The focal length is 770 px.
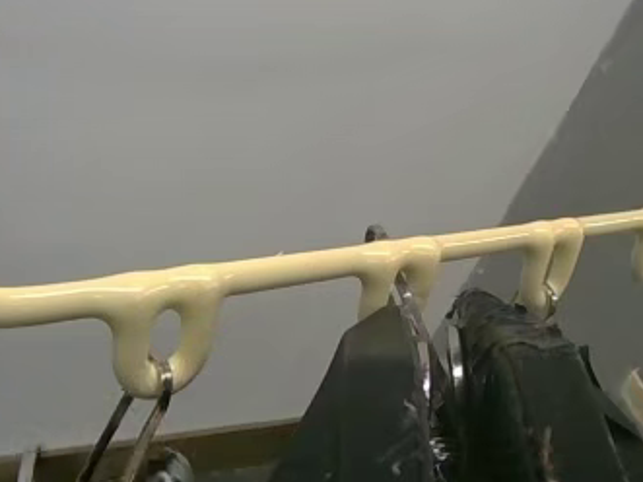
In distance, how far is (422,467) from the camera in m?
0.066

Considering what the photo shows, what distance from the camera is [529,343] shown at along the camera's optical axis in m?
0.081

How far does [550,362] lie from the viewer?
77 millimetres

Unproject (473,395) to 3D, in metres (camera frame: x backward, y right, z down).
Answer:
(-0.086, 0.017, 0.017)

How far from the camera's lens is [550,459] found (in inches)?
2.56

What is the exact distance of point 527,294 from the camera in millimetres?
129

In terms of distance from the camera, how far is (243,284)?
110 millimetres

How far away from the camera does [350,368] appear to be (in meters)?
0.081

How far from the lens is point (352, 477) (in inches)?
2.55

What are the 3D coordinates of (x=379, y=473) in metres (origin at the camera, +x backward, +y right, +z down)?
(-0.065, 0.005, 0.020)

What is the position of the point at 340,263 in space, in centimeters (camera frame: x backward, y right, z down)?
(-11.2, 0.3, 0.3)

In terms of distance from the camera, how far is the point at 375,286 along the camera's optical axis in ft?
0.360
